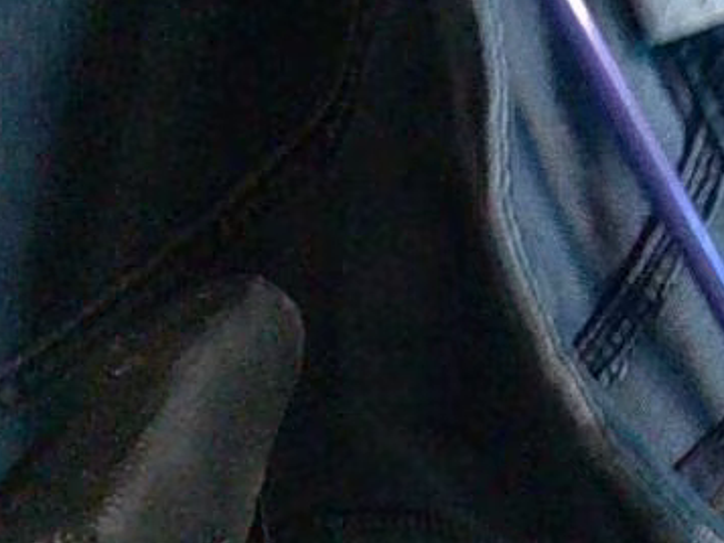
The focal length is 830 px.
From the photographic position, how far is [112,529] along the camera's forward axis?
63 mm

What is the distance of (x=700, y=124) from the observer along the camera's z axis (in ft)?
0.57

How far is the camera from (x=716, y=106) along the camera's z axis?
0.568 ft

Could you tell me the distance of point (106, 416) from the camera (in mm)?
73

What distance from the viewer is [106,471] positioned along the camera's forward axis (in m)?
0.07

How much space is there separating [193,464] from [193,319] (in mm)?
19

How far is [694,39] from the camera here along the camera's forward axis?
0.17 metres

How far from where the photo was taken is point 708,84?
0.563ft

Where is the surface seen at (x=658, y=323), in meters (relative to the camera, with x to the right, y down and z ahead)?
(0.065, 0.012, 0.176)

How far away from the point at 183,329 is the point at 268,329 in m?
0.01

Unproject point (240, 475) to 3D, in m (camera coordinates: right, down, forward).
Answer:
(-0.011, 0.019, 0.080)

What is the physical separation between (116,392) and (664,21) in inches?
5.43

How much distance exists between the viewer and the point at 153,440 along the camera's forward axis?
7.0cm

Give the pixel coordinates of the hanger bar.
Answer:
(656,169)
